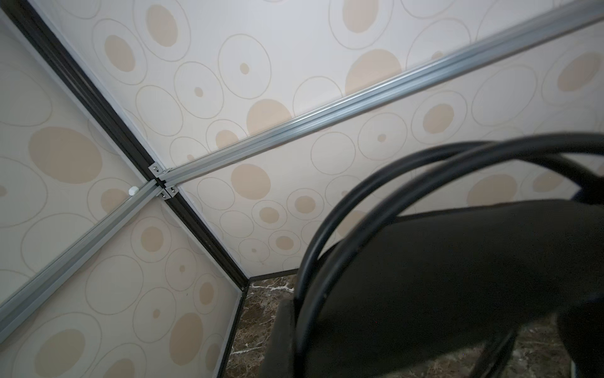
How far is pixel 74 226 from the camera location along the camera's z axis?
385 millimetres

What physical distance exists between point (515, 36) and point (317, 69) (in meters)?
0.312

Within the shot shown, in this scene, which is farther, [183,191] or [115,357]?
[183,191]

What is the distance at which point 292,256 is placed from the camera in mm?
696

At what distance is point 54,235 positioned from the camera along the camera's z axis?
1.172ft

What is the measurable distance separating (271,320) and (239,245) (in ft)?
0.756

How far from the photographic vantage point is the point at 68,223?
378 mm

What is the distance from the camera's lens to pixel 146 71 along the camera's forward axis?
427 millimetres

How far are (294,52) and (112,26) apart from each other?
0.339m

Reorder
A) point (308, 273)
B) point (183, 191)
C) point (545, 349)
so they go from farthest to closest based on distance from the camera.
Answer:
point (183, 191) > point (545, 349) > point (308, 273)

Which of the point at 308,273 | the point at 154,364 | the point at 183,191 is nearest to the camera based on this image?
the point at 308,273

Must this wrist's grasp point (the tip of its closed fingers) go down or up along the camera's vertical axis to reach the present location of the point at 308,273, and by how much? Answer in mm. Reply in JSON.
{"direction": "up", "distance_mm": 20}

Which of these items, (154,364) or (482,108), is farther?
(154,364)

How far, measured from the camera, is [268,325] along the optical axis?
58.3 centimetres

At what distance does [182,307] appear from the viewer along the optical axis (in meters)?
0.544

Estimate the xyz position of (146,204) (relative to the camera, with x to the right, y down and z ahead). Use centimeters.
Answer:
(-38.1, 3.6, 52.4)

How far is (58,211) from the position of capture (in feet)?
1.214

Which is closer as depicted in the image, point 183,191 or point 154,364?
point 154,364

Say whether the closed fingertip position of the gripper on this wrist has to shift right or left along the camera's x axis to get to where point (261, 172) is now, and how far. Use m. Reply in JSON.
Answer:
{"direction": "left", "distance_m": 0.096}

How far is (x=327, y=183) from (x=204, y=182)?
12.93 inches

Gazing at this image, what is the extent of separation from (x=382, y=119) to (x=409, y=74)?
9.3cm

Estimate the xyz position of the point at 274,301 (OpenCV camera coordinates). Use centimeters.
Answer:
(-7.6, 31.5, 63.2)

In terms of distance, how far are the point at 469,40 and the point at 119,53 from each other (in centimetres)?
64.3

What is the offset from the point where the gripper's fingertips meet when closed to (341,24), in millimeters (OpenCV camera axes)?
(72, -314, 267)

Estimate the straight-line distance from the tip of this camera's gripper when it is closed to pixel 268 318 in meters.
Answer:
0.588

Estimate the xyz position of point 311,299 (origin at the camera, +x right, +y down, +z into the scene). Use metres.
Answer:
(0.004, 0.034, 0.069)

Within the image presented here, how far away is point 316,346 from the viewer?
62 millimetres
